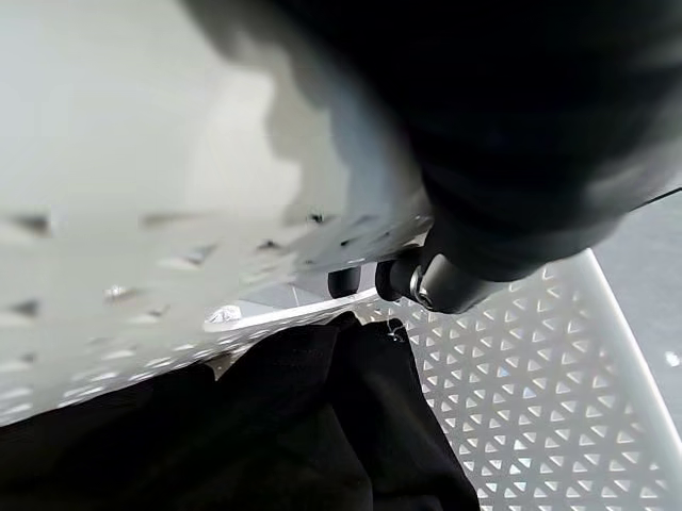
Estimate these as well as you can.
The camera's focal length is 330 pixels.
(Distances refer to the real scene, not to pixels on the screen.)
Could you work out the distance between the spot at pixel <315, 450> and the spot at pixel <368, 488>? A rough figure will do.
27 mm.
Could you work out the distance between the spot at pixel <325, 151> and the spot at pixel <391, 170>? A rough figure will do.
16 mm.
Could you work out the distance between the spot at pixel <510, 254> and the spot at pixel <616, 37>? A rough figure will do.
36 mm.
